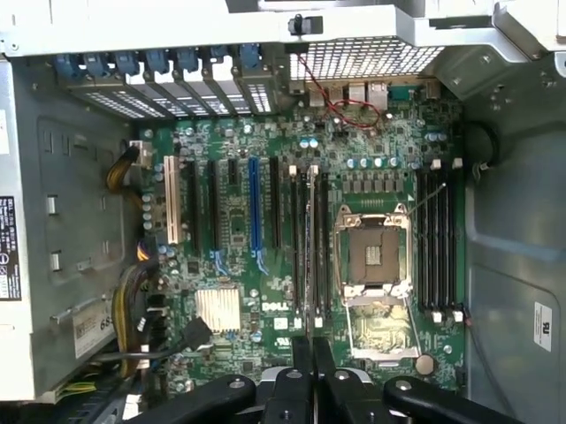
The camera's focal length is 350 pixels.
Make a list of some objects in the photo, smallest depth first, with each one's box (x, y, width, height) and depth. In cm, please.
1. black cable connector: [119, 146, 21, 17]; 29.2 cm
2. black cable connector: [93, 317, 119, 45]; 30.9 cm
3. white expansion slot: [164, 155, 18, 89]; 33.6 cm
4. black memory slot: [207, 160, 14, 91]; 34.0 cm
5. black memory slot: [269, 156, 12, 92]; 34.1 cm
6. black memory slot: [187, 161, 15, 94]; 34.1 cm
7. black memory slot: [417, 171, 11, 139]; 34.1 cm
8. black memory slot: [227, 158, 13, 28]; 34.1 cm
9. blue expansion slot: [249, 157, 19, 118]; 34.1 cm
10. black memory slot: [447, 172, 10, 135]; 34.2 cm
11. black memory slot: [436, 171, 13, 139]; 34.3 cm
12. black memory slot: [425, 173, 11, 136]; 34.3 cm
13. black memory slot: [290, 177, 11, 133]; 34.7 cm
14. black memory slot: [428, 172, 18, 136]; 34.7 cm
15. black memory slot: [319, 172, 14, 147]; 34.8 cm
16. black memory slot: [311, 176, 13, 135]; 35.2 cm
17. green computer motherboard: [140, 87, 324, 308]; 35.3 cm

